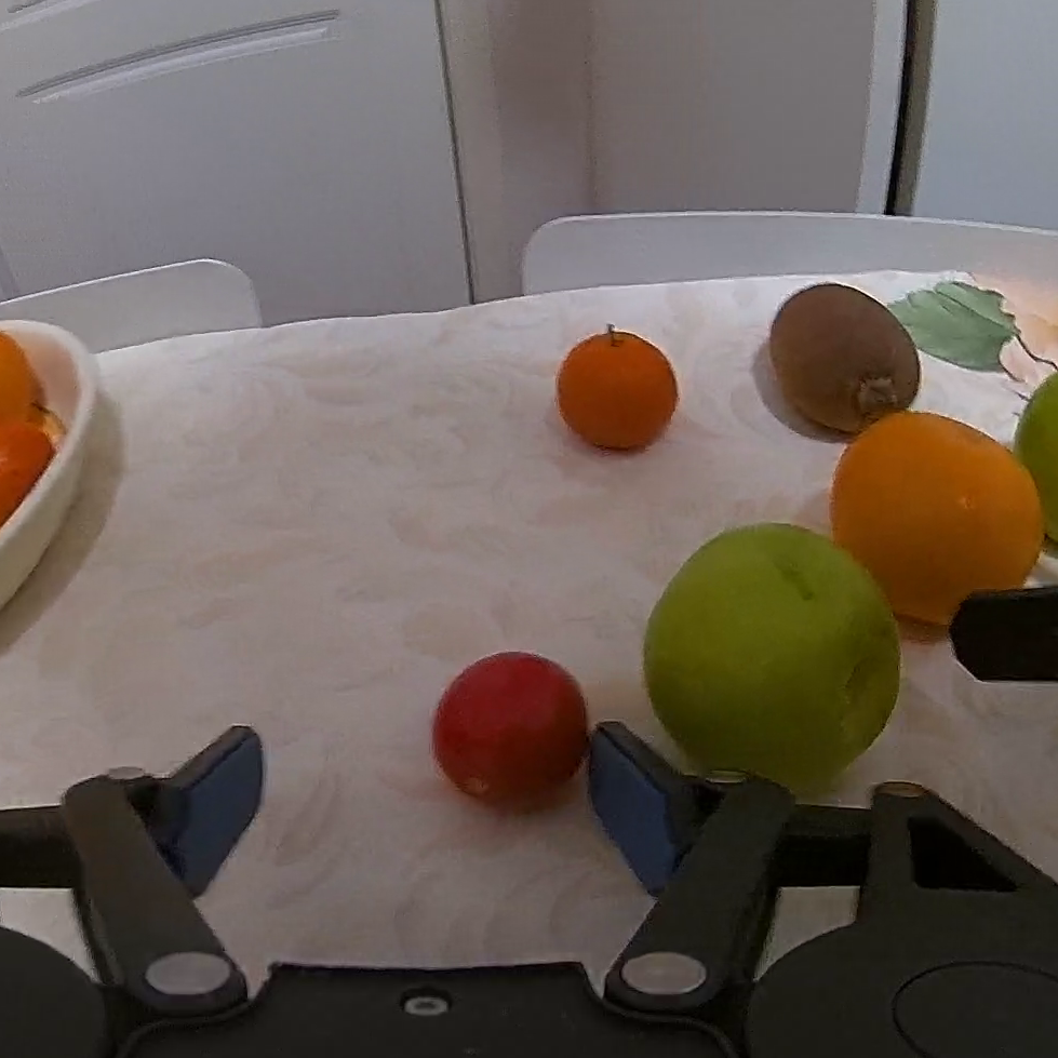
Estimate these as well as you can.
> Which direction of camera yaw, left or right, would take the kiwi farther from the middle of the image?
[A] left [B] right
[A] left
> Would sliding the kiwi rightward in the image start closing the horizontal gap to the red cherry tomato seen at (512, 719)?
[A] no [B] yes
[A] no
